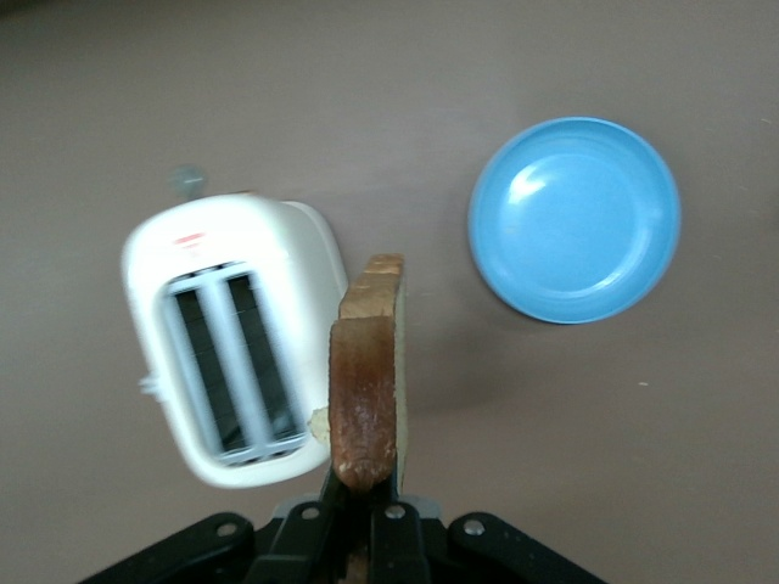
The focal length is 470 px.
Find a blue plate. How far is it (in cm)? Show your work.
Position in the image: (575, 219)
Opposite edges: (469, 235), (678, 205)
Span in the image = sqrt((678 - 469)**2 + (235 - 205)**2) = 211 px
Real span ~ 20.1 cm
Distance from the camera = focal length * real span / span in the image = 470 * 20.1 / 211 = 44.8 cm
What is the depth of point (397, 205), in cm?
48.3
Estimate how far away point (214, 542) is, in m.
0.104
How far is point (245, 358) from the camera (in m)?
0.346
